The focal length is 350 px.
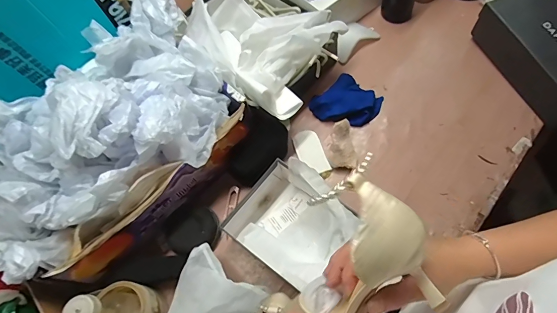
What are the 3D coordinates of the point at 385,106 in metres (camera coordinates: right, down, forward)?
(0.237, -0.110, 0.749)

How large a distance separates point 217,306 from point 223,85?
1.197 feet

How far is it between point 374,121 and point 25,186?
60.2 cm

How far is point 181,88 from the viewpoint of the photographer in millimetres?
580

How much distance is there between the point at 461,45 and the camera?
0.790 meters

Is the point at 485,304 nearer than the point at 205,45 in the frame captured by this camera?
Yes

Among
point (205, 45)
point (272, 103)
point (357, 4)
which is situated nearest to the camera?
point (272, 103)

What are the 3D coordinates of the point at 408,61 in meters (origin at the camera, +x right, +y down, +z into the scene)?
(0.314, -0.230, 0.811)

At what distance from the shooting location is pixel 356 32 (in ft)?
2.673

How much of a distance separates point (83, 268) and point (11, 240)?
0.352 feet

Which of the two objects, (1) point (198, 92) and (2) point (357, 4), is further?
(2) point (357, 4)

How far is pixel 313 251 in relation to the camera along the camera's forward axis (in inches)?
25.17

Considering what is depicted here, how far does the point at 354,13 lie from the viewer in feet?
2.674

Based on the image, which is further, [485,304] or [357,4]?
[357,4]

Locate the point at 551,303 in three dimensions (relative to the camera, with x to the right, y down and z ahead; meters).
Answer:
(0.193, 0.104, 0.226)

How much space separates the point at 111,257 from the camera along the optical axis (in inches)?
24.72

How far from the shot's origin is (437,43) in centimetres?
81.0

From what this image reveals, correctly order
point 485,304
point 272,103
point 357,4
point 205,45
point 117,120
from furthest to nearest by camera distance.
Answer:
point 357,4, point 205,45, point 272,103, point 117,120, point 485,304

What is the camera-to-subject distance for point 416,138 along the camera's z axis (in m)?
0.717

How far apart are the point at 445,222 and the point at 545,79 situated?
35.5cm

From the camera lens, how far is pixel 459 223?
614 mm

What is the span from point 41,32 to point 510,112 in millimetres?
890

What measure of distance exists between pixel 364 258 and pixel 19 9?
0.608 metres
